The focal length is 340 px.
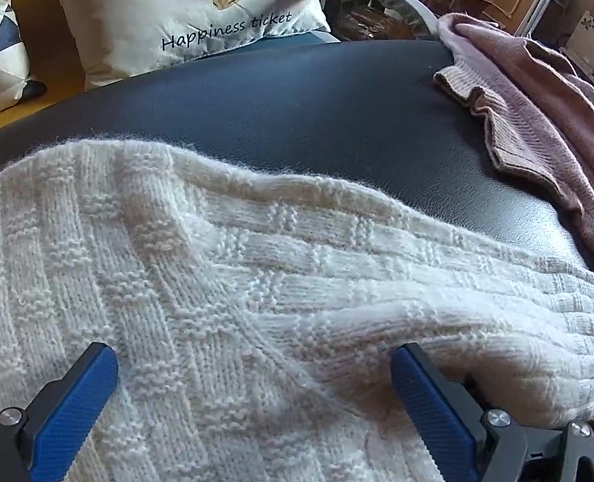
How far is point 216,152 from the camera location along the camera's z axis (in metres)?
0.173

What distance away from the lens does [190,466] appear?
0.297 feet

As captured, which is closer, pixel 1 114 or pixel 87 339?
pixel 87 339

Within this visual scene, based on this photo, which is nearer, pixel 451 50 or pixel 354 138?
pixel 354 138

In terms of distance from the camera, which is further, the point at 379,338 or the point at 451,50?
the point at 451,50

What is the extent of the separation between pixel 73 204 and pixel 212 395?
96 mm

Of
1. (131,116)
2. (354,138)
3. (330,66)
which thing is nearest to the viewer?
(131,116)

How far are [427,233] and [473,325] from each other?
0.062 metres

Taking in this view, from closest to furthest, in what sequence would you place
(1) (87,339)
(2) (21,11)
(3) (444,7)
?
(1) (87,339) → (2) (21,11) → (3) (444,7)

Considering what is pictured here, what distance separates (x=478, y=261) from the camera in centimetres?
16.8

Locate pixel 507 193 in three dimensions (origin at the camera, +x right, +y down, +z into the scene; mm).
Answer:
(162, -36, 223)

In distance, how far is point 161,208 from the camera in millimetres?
131

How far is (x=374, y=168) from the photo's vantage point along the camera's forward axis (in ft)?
0.641

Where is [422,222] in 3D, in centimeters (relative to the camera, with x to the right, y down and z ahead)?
(6.6, -1.0, 17.0)

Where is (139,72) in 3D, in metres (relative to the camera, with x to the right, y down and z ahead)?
(-0.238, -0.265, 0.442)

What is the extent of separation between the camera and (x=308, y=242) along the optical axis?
14.5 centimetres

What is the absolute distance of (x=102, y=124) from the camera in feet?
0.552

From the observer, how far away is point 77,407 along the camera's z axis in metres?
0.073

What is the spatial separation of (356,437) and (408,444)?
0.072ft

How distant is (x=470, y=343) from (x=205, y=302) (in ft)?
0.331

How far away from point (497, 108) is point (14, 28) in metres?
0.673

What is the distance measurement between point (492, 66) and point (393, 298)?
1.190 feet

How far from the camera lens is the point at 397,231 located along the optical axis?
0.528 ft
